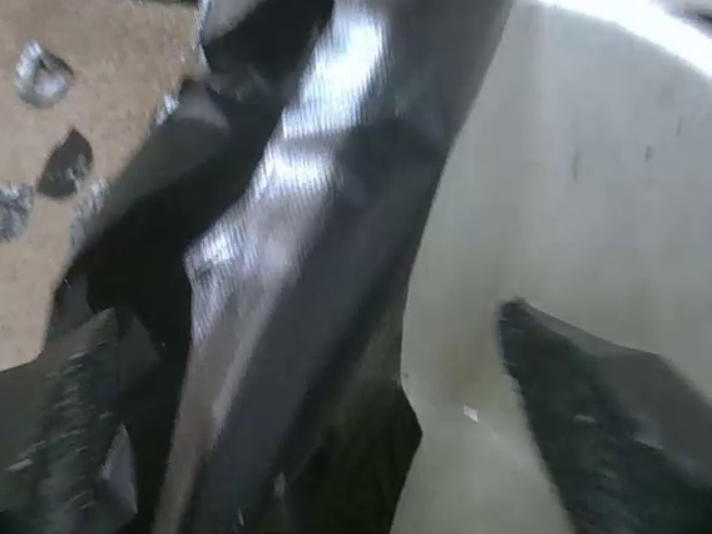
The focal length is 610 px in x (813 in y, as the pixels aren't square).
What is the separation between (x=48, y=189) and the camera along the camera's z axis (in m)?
0.55

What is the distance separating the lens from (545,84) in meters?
0.26

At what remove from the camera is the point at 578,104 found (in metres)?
0.25

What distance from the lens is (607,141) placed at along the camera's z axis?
10.03 inches

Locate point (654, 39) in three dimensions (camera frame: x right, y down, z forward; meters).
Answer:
(0.098, -0.056, 0.225)

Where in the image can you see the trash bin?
(658,193)

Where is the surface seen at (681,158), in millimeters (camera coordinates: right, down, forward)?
(114, -28, 238)

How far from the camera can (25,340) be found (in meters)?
0.50

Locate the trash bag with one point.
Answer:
[283,293]

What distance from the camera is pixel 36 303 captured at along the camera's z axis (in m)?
0.51

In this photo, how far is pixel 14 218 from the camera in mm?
544

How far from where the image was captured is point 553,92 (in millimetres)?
257
